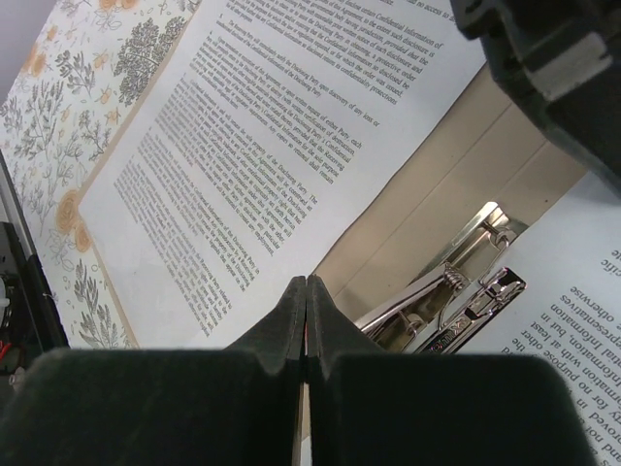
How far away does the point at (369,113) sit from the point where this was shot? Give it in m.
0.185 m
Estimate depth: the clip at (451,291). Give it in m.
0.150 m
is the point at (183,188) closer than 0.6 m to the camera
yes
